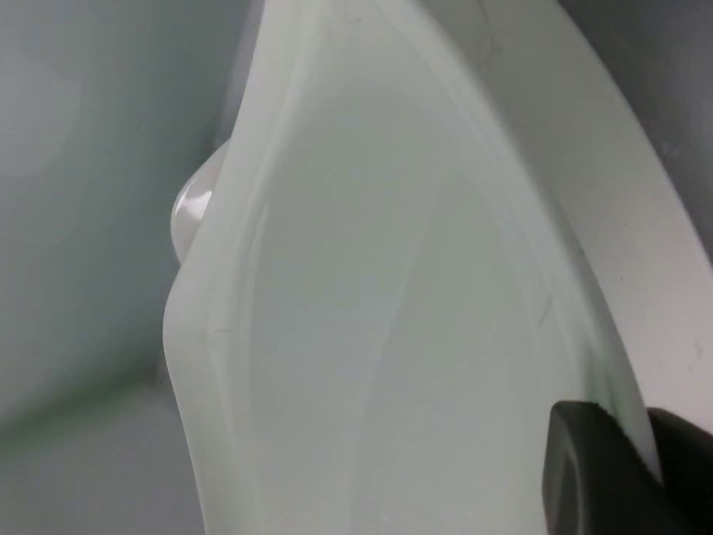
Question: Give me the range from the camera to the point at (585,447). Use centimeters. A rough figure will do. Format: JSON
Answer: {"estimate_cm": 10}

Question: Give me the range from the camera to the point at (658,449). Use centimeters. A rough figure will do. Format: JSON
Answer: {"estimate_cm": 10}

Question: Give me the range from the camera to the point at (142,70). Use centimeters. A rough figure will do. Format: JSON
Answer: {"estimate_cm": 33}

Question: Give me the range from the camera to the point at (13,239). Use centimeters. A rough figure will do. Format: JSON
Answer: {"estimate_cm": 33}

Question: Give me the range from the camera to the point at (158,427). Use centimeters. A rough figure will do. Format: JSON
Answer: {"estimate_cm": 43}

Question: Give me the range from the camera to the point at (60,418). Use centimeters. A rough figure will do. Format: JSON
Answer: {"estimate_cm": 41}

